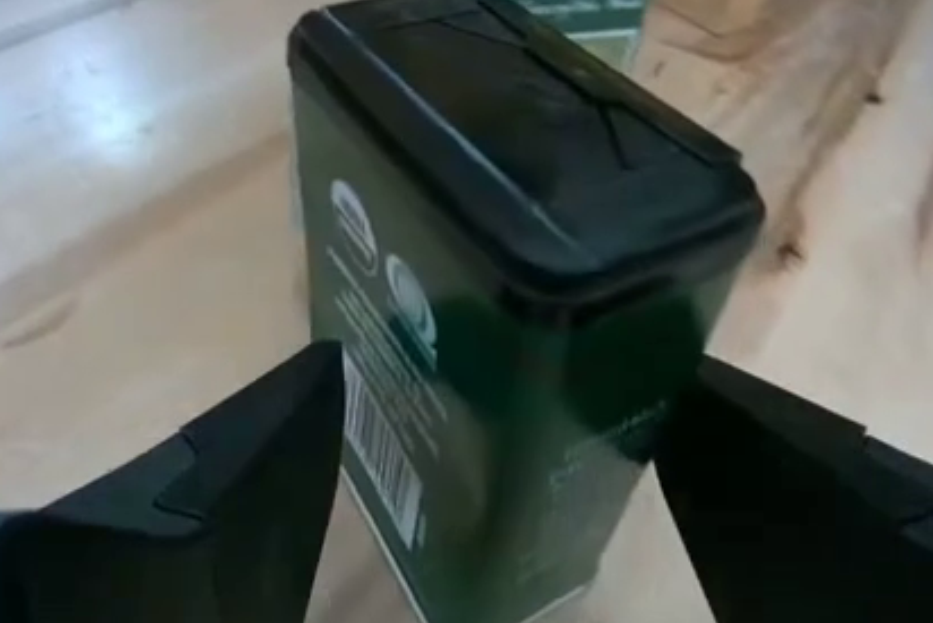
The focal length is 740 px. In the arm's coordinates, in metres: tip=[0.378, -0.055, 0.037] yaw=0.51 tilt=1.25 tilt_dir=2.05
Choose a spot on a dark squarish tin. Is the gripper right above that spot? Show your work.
Dark squarish tin: pixel (515, 268)
Spot straight below the gripper: (474, 381)
Error right in the picture ≈ -0.005 m (measured parallel to the ground, though from here the point appears right of the landing spot)
Error up in the picture ≈ -0.023 m (measured parallel to the ground, though from here the point appears above the landing spot)
Picture right, in the arm's axes = (cos(yaw), sin(yaw)) = (cos(0.51), sin(0.51)) = (0.873, 0.488)
Picture up, in the arm's axes = (-sin(yaw), cos(yaw)) = (-0.488, 0.873)
Move = error right × picture right + error up × picture up = -0.005 × (0.873, 0.488) + (-0.023) × (-0.488, 0.873) = (0.007, -0.023) m
Target = tip + move = (0.378, -0.055) + (0.007, -0.023) = (0.385, -0.078) m
Distance to move = √(0.007² + (-0.023)²) = 0.024 m
Lined up (within 0.02 m)? 0.024 ≥ 0.02, so no
